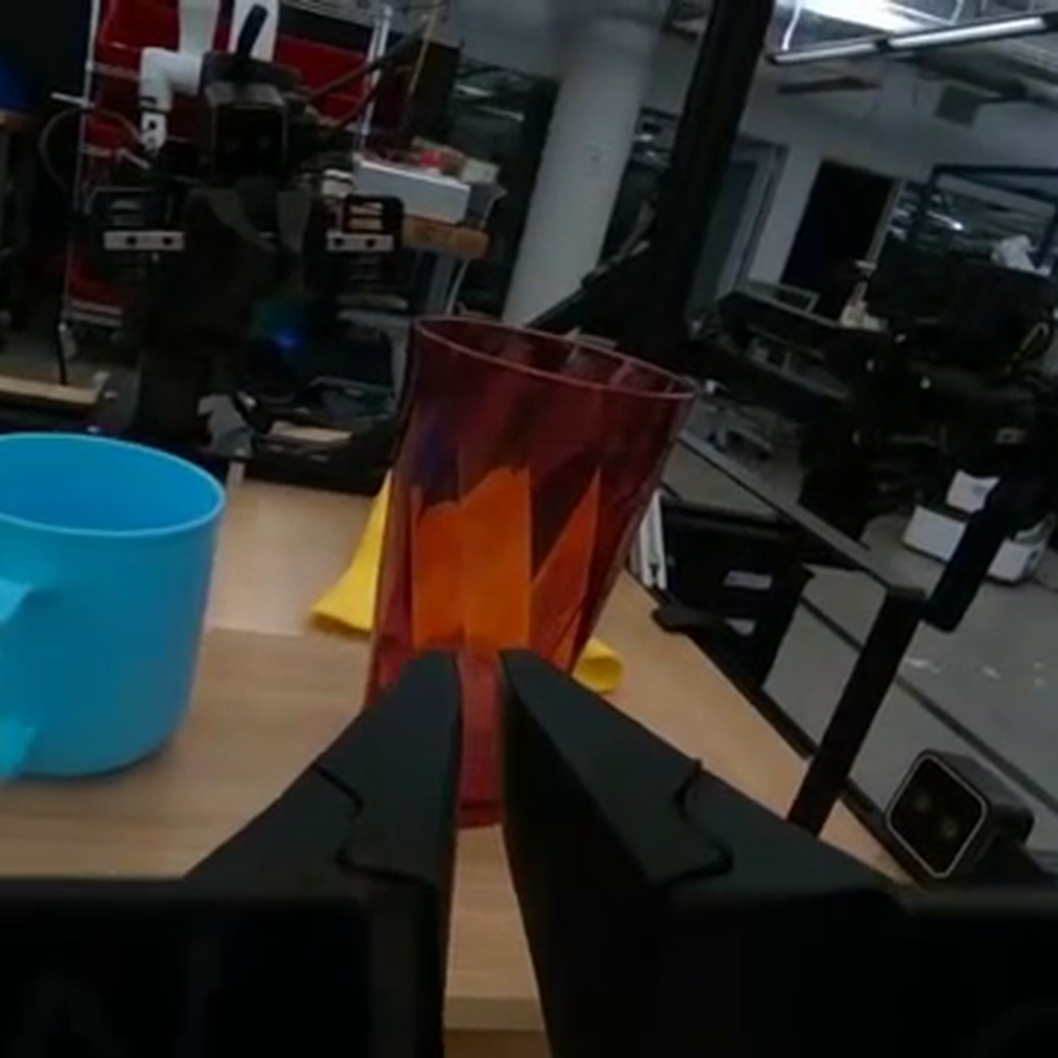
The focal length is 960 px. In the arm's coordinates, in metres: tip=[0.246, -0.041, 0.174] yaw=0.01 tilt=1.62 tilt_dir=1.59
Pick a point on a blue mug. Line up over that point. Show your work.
Blue mug: at (69, 568)
Spot straight below the gripper: below the picture
Offset right in the picture ≈ -0.093 m
Offset up in the picture ≈ 0.146 m
Picture right, in the arm's axes = (cos(yaw), sin(yaw)) = (cos(0.01), sin(0.01)) = (1.000, 0.010)
Picture up, in the arm's axes = (-sin(yaw), cos(yaw)) = (-0.010, 1.000)
Move = offset right * picture right + offset up * picture up = -0.093 * (1.000, 0.010) + 0.146 * (-0.010, 1.000) = (-0.094, 0.145) m
New position = tip + move = (0.246, -0.041) + (-0.094, 0.145) = (0.152, 0.104) m
Length of the move = sqrt((-0.094)^2 + 0.145^2) = 0.173 m
Lined up to begin with (within 0.02 m)? 0.173 >= 0.02, so no
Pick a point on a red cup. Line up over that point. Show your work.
Red cup: at (548, 415)
Spot straight below the gripper: below the picture
Offset right in the picture ≈ 0.026 m
Offset up in the picture ≈ 0.154 m
Picture right, in the arm's axes = (cos(yaw), sin(yaw)) = (cos(0.01), sin(0.01)) = (1.000, 0.010)
Picture up, in the arm's axes = (-sin(yaw), cos(yaw)) = (-0.010, 1.000)
Move = offset right * picture right + offset up * picture up = 0.026 * (1.000, 0.010) + 0.154 * (-0.010, 1.000) = (0.024, 0.154) m
New position = tip + move = (0.246, -0.041) + (0.024, 0.154) = (0.270, 0.113) m
Length of the move = sqrt(0.024^2 + 0.154^2) = 0.156 m
Lined up to begin with (within 0.02 m)? 0.156 >= 0.02, so no
